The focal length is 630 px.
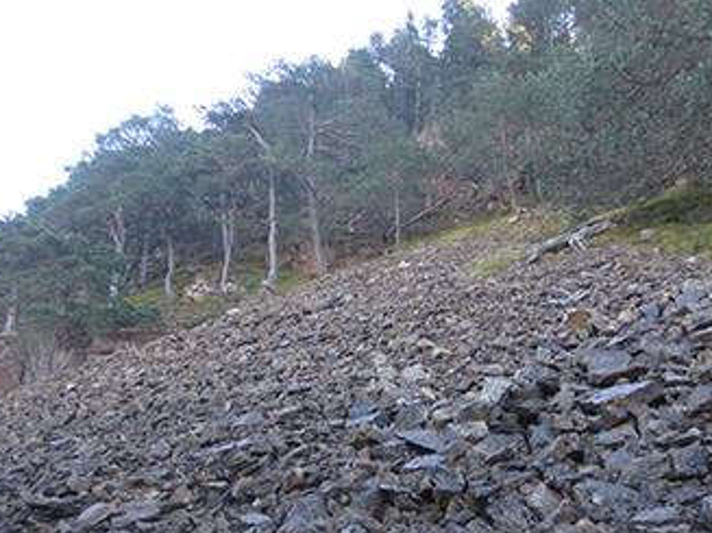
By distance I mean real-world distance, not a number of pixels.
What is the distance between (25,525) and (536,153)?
1363 cm

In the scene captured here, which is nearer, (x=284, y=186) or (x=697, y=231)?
(x=697, y=231)

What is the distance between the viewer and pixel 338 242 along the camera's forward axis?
36425 mm

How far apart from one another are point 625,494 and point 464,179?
34960 mm

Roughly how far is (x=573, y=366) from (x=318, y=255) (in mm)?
25722

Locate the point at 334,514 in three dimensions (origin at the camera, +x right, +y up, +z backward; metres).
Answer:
(-0.13, -1.68, -4.20)

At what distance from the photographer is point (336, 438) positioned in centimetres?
573

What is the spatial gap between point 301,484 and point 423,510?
1.18 metres

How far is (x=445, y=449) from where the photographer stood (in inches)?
188

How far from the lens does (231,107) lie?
35.1 meters

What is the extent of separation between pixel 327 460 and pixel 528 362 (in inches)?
102

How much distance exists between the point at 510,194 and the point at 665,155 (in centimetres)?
2179

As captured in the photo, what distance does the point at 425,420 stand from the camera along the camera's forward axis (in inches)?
222

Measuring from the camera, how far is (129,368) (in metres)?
13.1

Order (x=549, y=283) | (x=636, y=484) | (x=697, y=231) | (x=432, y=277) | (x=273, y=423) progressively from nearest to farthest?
(x=636, y=484)
(x=273, y=423)
(x=549, y=283)
(x=697, y=231)
(x=432, y=277)

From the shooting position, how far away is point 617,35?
13254 mm

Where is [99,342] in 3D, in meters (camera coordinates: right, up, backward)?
(-8.20, -2.51, -21.10)

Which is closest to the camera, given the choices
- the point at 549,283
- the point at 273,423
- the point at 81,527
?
the point at 81,527

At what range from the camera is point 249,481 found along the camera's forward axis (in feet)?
16.5

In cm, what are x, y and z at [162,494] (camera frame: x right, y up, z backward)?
(-153, -185, -514)

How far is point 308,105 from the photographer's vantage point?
35.2 meters

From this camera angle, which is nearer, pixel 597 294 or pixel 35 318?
pixel 597 294
